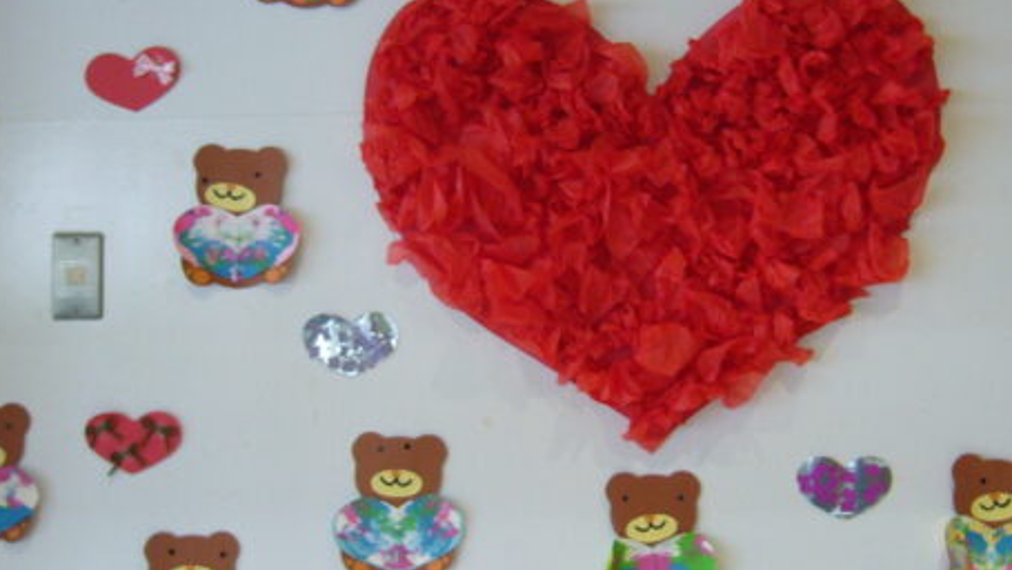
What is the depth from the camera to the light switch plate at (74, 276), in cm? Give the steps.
Opposite edges: (77, 232), (76, 321)
Real size across the view ≈ 12.2 cm
Size in pixels = √((77 − 76)² + (321 − 232)²) = 89 px
Focal length ≈ 1730 px
Distance = focal length × real size ÷ size in pixels = 1730 × 12.2 ÷ 89 = 237.1 cm
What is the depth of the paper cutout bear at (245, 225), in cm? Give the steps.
Opposite edges: (237, 148), (237, 289)
Real size across the view ≈ 19.3 cm
Size in pixels = 289 − 148 = 141 px
Distance = focal length × real size ÷ size in pixels = 1730 × 19.3 ÷ 141 = 236.8 cm
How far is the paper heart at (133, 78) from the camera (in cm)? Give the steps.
Opposite edges: (84, 83), (182, 69)
Real size across the view ≈ 13.6 cm
Size in pixels = √((182 − 84)² + (83 − 69)²) = 99 px
Distance = focal length × real size ÷ size in pixels = 1730 × 13.6 ÷ 99 = 237.7 cm
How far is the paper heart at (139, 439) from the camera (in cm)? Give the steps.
Opposite edges: (84, 440), (183, 438)
Real size across the view ≈ 13.5 cm
Size in pixels = √((183 − 84)² + (440 − 438)²) = 99 px
Distance = focal length × real size ÷ size in pixels = 1730 × 13.5 ÷ 99 = 235.9 cm
